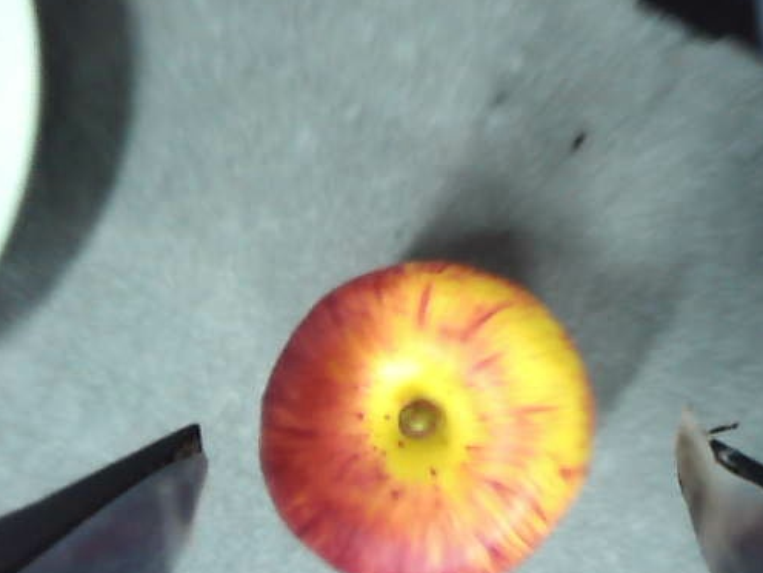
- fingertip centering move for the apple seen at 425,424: 4 millimeters to the left, 3 millimeters up
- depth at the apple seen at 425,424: 135 millimeters
